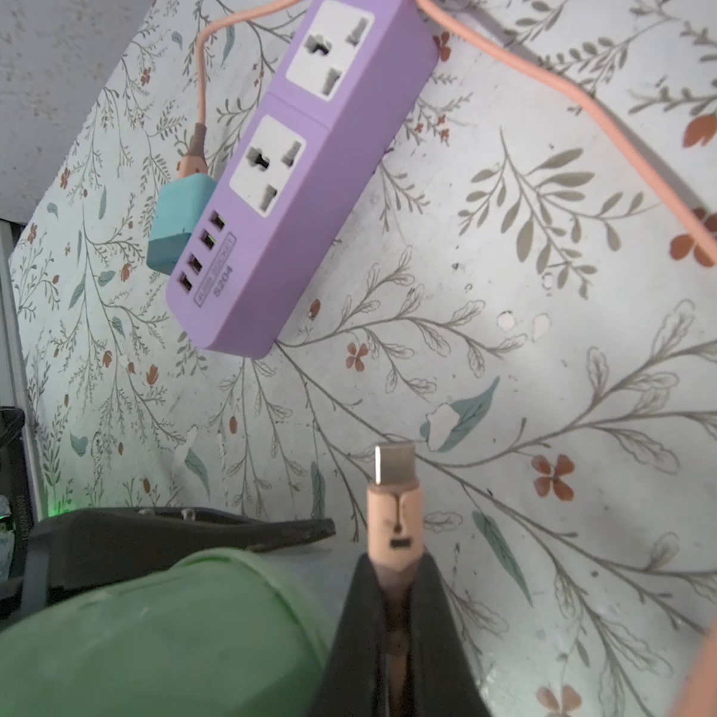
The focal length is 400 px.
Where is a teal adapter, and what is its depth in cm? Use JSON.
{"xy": [183, 198], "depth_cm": 20.7}
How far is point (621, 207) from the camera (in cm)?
12.9
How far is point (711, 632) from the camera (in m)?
0.103
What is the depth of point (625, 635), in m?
0.113
